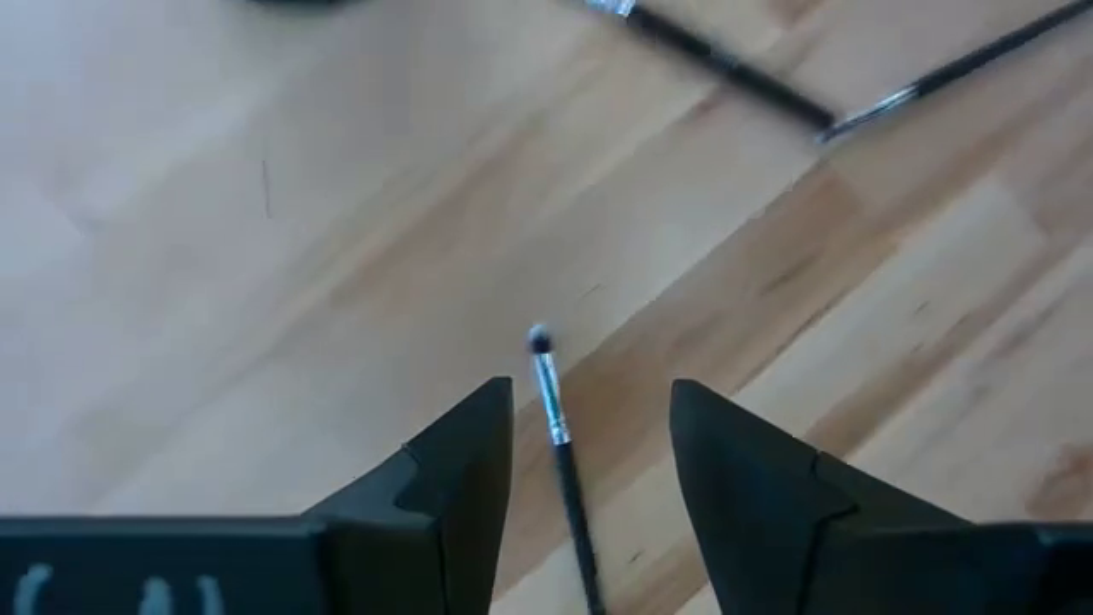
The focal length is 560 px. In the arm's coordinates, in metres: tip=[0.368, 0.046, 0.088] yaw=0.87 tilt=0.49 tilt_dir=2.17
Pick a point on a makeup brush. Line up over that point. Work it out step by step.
Makeup brush: pixel (540, 342)
Where the gripper would land: (549, 399)
Gap right in the picture ~ -0.003 m
Gap up in the picture ~ 0.019 m
Picture right, in the arm's axes = (cos(yaw), sin(yaw)) = (cos(0.87), sin(0.87)) = (0.645, 0.764)
Picture up, in the arm's axes = (-sin(yaw), cos(yaw)) = (-0.764, 0.645)
Move = gap right * picture right + gap up * picture up = -0.003 * (0.645, 0.764) + 0.019 * (-0.764, 0.645) = (-0.016, 0.010) m
Goal = tip + move = (0.368, 0.046) + (-0.016, 0.010) = (0.352, 0.056) m
Length of the move = sqrt((-0.016)**2 + 0.010**2) = 0.019 m
Lined up to begin with (within 0.02 m)? 0.019 < 0.02, so yes
